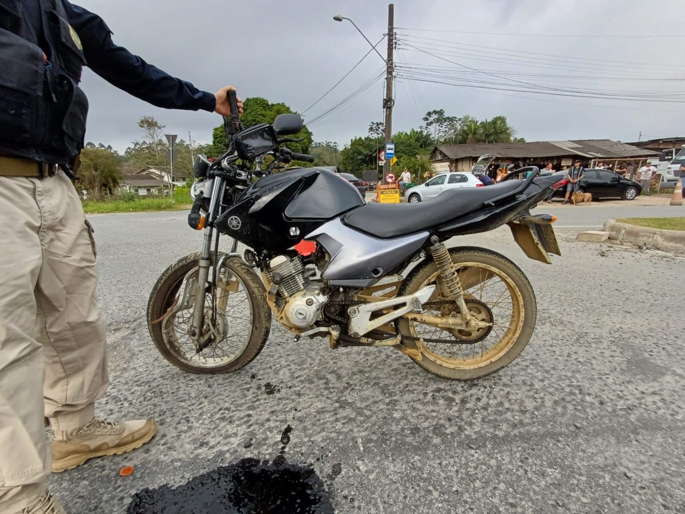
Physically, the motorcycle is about 1.62 m in length.
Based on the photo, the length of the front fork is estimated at 0.76 m.
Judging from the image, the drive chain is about 0.66 m long.
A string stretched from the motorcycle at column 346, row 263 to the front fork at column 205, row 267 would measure 0.63 m.
